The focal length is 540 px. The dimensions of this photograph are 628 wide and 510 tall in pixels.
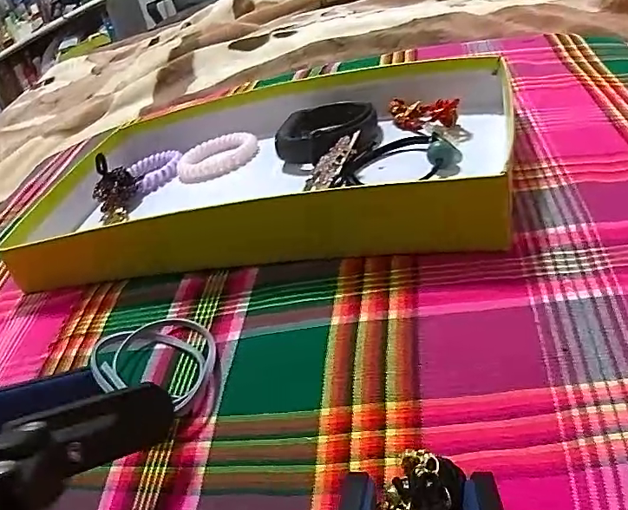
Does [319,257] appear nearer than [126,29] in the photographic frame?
Yes

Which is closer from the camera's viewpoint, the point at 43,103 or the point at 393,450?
the point at 393,450

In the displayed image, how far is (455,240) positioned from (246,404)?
3.82 inches

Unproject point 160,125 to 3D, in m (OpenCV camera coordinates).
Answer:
(-0.115, -0.098, 0.378)

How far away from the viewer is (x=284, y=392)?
17.0 cm

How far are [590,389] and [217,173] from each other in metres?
0.247

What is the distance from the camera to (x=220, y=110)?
0.359 meters

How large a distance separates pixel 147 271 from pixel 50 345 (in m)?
0.061

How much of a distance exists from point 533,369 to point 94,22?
2.632 m

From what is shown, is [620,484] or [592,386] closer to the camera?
[620,484]

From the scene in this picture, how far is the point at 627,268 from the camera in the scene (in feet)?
0.555

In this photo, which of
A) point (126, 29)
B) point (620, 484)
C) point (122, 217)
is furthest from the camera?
point (126, 29)

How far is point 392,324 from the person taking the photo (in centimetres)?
18.0

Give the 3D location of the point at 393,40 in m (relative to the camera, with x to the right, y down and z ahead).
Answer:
(0.097, -0.302, 0.698)

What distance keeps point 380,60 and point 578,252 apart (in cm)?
30.8

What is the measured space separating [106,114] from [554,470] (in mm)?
875

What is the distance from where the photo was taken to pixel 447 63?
0.982ft

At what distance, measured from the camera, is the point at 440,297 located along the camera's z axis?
18.4 centimetres

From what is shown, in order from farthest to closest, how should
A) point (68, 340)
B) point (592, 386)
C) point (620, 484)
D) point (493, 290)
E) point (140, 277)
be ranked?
point (140, 277), point (68, 340), point (493, 290), point (592, 386), point (620, 484)

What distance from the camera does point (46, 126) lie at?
91.0cm

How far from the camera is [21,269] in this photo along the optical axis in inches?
11.00

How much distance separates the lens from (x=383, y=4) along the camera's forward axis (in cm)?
96.3

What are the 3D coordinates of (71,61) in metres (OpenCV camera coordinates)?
(-0.785, -0.638, 1.505)
